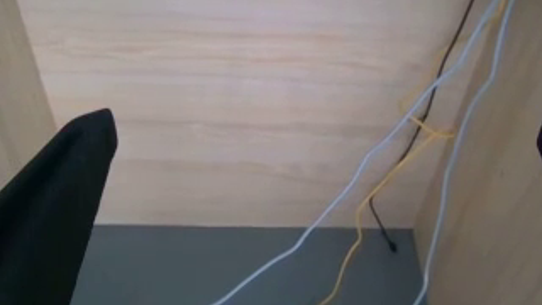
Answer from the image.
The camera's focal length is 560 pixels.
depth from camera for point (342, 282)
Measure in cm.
120.4 centimetres
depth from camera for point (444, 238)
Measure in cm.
109.9 centimetres
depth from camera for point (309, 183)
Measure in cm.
118.3 centimetres
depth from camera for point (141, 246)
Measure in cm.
124.9 centimetres
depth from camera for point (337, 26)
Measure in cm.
91.2 centimetres
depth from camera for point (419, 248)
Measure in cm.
123.9 centimetres
